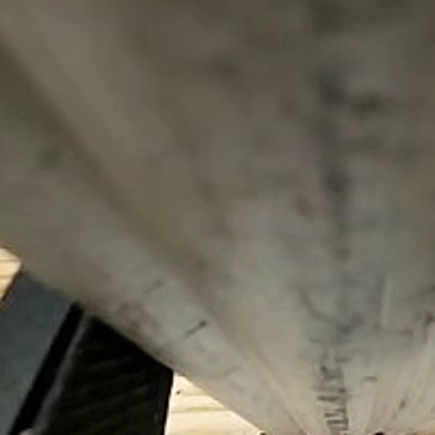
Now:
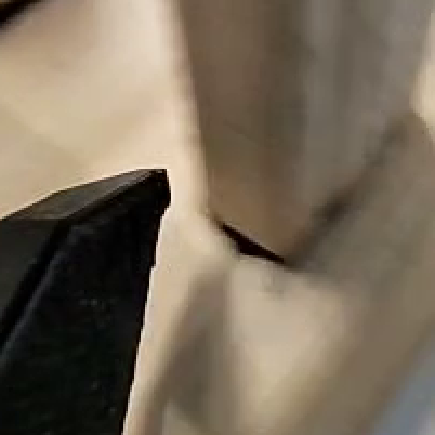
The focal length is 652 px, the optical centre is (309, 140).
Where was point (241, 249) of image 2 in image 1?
moved
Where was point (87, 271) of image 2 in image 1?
on the gripper
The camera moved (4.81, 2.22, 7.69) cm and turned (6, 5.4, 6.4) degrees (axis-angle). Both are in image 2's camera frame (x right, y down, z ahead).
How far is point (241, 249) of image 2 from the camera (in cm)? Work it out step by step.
Match in image 1: it moved, so can't triangulate
Depth by eye ≈ 11.3 cm
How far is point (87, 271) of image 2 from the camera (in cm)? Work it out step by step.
Match in image 1: it moves with the camera, so can't triangulate
Depth by eye ≈ 7.4 cm
